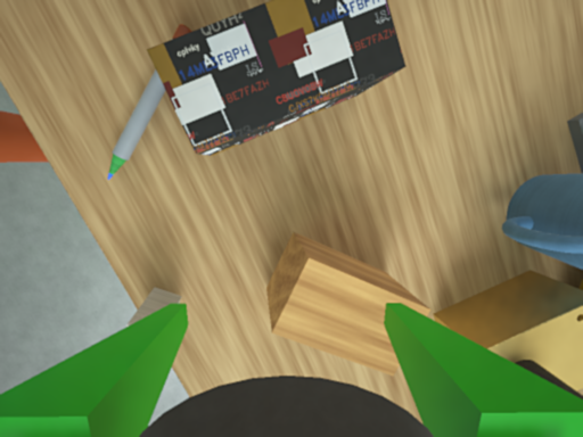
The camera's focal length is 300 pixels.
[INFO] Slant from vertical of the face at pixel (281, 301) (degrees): 1°
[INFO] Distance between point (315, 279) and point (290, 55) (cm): 11.4cm
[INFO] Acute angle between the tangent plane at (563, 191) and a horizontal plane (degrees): 86°
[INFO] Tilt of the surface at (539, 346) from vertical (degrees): 90°
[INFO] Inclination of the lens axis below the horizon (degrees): 76°
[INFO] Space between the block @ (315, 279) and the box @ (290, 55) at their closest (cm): 7.3cm
